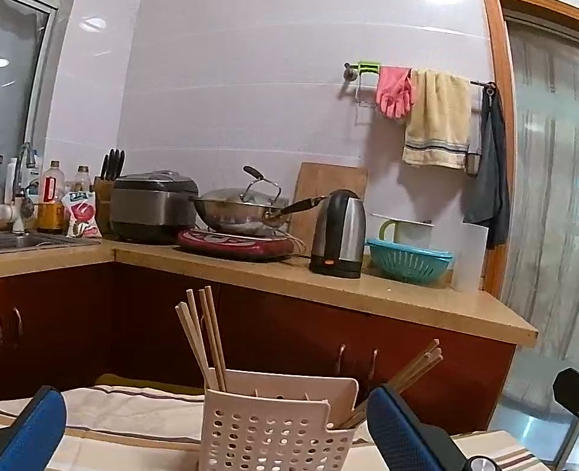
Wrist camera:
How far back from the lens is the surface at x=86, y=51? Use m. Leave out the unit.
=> 1.380
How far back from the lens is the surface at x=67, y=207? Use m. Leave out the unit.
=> 1.118
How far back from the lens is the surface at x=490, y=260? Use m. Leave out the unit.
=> 1.195
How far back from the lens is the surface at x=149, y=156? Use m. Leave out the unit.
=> 1.615
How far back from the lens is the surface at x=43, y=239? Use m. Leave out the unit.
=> 0.957
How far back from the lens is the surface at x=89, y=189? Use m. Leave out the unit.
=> 1.222
